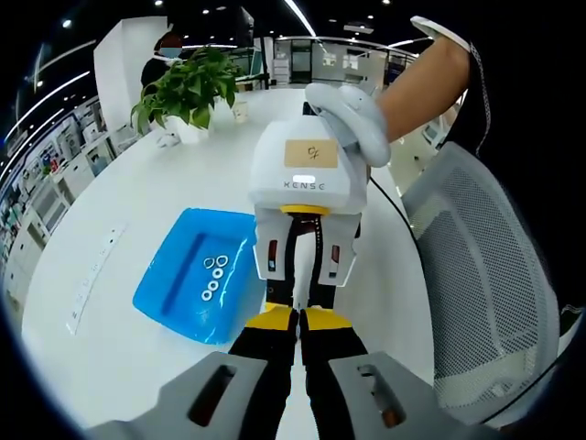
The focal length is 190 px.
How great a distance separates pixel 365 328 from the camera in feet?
0.631

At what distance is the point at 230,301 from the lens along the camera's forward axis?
0.195m

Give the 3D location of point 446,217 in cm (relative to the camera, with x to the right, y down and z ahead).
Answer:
(26.2, -0.6, 26.5)

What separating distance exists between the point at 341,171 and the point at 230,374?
9.6 cm

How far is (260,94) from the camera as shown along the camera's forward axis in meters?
1.226

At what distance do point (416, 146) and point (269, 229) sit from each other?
304.6 centimetres

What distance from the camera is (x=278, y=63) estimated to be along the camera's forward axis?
14.384ft

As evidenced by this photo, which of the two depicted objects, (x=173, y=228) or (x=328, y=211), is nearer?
(x=328, y=211)

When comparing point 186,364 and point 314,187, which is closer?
point 314,187

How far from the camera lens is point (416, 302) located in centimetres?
20.7

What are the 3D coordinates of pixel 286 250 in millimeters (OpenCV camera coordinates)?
(-9, 25, 159)

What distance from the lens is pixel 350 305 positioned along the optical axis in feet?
0.703

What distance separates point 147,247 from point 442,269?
506mm

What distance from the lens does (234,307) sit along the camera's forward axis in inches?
8.05

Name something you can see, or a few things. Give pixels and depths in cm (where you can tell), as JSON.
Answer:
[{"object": "mesh office chair", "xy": [485, 274]}, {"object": "container", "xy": [182, 274], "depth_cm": 23.7}]

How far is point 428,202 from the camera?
0.309m

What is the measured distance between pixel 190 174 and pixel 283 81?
6133mm

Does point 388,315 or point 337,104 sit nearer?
point 337,104
